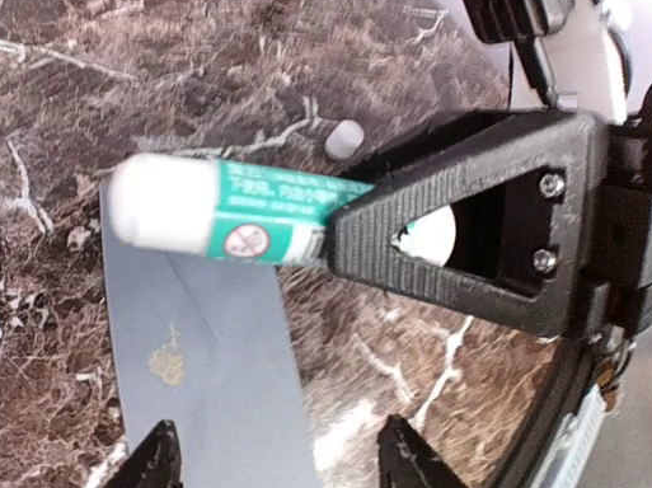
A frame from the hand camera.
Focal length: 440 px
(1) Is it a move to the right to line the TCP up with the white round cap at pixel (x=162, y=196)?
[A] No
[B] Yes
Solution: A
(2) Say the move that gets the fingers lined up with the teal cylindrical glue stick at pixel (x=215, y=209).
[A] 1 centimetre to the left, then 5 centimetres up
[B] 1 centimetre to the left, then 5 centimetres down
Solution: A
(3) How far in front of the end effector tip, along its axis, is the white round cap at pixel (x=162, y=196) in centimetres? Round it.
Solution: 2 centimetres.
